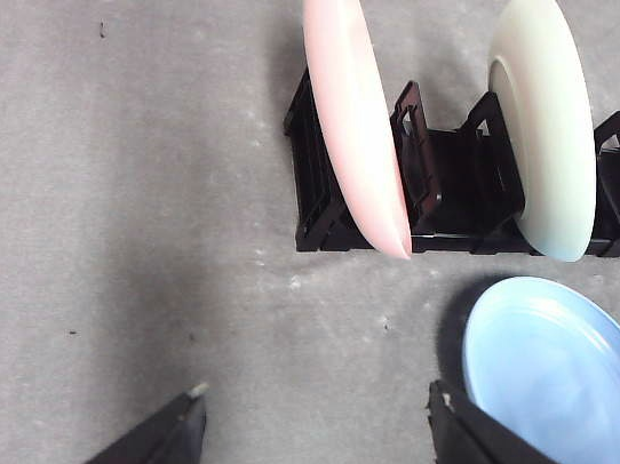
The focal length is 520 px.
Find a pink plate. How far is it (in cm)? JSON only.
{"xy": [356, 127], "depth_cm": 28.8}
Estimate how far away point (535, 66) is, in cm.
31.5
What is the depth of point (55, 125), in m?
0.375
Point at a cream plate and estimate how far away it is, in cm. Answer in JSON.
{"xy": [545, 127], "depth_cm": 31.6}
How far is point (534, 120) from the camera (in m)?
0.323
